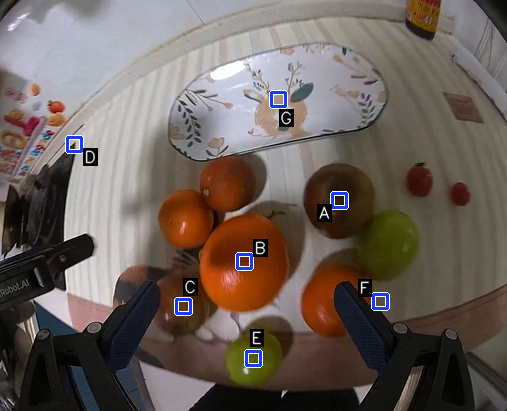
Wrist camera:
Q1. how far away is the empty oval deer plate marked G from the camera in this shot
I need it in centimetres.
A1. 24

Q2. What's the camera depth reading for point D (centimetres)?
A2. 42

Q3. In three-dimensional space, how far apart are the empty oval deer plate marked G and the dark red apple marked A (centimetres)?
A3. 16

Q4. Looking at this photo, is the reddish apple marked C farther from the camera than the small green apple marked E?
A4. yes

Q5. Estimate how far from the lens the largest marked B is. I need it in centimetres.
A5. 15

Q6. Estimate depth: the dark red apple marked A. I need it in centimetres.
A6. 15

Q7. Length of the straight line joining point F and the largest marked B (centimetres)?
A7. 14

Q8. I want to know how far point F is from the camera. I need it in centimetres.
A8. 17

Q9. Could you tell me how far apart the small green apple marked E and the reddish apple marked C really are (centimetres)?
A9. 8

